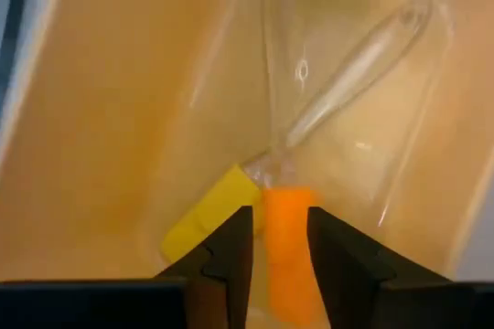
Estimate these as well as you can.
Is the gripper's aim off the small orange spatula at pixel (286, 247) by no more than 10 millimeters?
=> no
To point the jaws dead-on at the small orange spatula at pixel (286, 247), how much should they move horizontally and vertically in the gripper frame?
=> 4 millimeters right, 20 millimeters down
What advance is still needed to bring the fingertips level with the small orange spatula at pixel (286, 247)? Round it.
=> 1 centimeter
